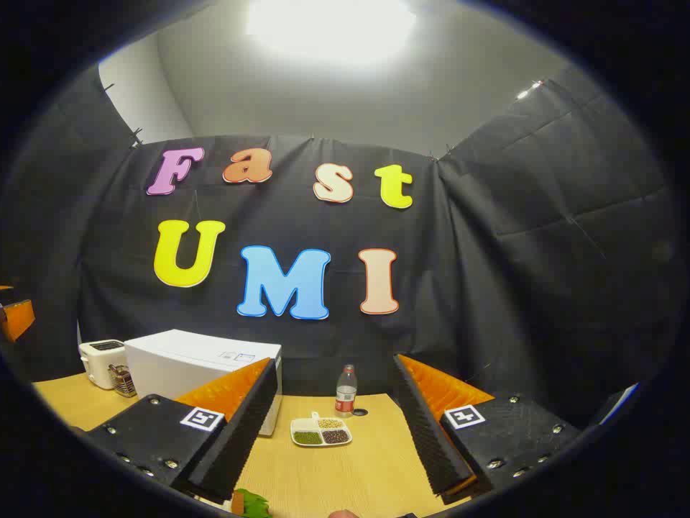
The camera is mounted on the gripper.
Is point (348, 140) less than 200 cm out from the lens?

Yes.

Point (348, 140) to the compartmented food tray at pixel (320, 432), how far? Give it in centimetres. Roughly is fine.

Roughly 147 cm.

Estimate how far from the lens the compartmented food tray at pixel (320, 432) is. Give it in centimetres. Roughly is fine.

Roughly 45 cm.

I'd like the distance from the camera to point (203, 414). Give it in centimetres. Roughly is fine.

Roughly 6 cm.

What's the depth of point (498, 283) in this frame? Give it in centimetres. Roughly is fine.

Roughly 75 cm.

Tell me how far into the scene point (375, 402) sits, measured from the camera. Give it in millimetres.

Roughly 669 mm.

